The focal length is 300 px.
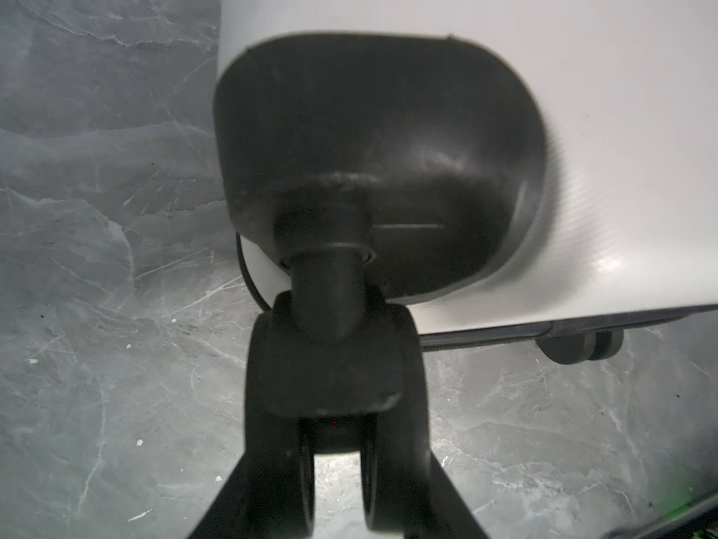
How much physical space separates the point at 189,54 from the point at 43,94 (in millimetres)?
130

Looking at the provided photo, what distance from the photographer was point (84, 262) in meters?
0.24

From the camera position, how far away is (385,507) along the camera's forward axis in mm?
64

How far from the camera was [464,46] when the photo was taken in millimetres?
59

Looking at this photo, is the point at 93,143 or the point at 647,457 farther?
the point at 647,457

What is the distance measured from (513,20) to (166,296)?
0.931 feet

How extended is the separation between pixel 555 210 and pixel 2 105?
416 millimetres

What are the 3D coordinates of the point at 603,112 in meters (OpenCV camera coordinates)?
(0.057, -0.034, 0.073)

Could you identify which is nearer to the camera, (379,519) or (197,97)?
(379,519)

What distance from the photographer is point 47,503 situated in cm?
21.6

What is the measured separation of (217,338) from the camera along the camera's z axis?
25.7 centimetres

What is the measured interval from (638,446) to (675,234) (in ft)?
1.22

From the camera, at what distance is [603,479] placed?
315 mm

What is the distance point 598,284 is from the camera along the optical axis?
83 millimetres

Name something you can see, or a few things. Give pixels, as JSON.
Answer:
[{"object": "swivelling wheel", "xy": [328, 387]}]

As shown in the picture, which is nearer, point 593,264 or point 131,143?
point 593,264

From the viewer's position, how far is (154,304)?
25.0cm

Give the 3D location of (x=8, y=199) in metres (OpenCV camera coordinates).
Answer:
(-0.298, -0.056, 0.237)
